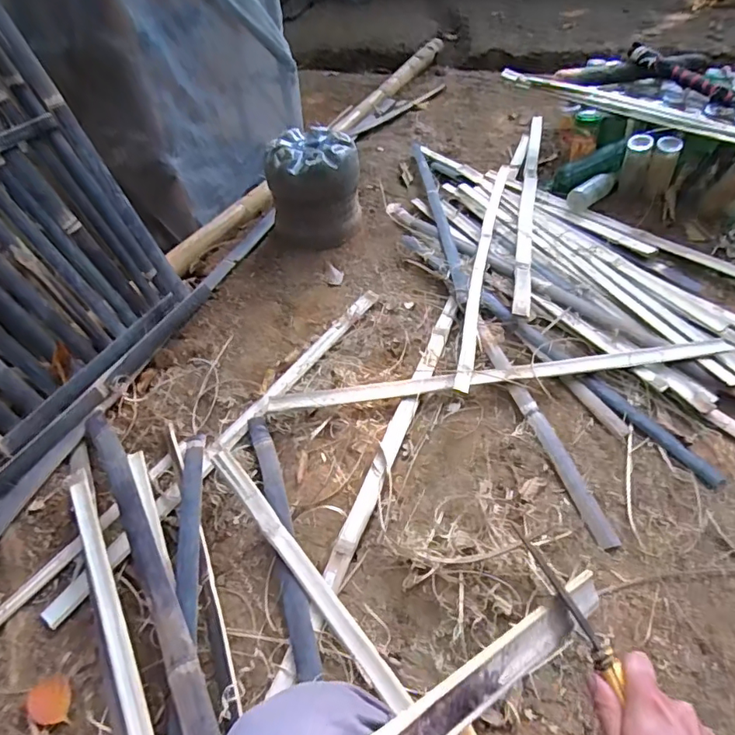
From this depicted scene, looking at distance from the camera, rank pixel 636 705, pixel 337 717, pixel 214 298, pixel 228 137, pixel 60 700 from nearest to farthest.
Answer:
pixel 337 717
pixel 636 705
pixel 60 700
pixel 214 298
pixel 228 137

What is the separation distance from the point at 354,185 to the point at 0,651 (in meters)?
1.192

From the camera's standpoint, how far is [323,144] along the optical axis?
1309mm

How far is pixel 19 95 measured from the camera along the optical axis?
1.010m

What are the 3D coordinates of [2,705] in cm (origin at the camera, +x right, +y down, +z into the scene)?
(-53.4, 49.5, 75.9)

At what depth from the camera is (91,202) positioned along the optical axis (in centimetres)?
111.5

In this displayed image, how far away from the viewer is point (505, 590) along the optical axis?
2.430ft

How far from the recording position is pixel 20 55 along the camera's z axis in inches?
39.41

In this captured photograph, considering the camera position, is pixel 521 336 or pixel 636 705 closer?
pixel 636 705

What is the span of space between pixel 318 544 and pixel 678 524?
1.859 feet

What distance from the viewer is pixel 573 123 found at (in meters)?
1.458

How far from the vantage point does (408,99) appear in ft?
7.245

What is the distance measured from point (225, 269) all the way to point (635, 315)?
3.260ft

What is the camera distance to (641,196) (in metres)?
1.368

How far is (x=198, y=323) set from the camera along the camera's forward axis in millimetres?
1239

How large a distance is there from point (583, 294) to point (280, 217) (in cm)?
79.8

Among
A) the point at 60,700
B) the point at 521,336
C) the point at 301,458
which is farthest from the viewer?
the point at 521,336

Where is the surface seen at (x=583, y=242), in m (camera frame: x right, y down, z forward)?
(0.538, -0.312, 1.289)

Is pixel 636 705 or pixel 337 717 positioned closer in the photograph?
pixel 337 717

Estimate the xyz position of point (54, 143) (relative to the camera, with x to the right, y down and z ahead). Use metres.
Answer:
(-0.638, -0.457, 1.057)

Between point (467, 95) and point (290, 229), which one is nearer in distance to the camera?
point (290, 229)

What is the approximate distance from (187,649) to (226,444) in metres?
0.386

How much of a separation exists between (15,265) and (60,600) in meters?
0.651
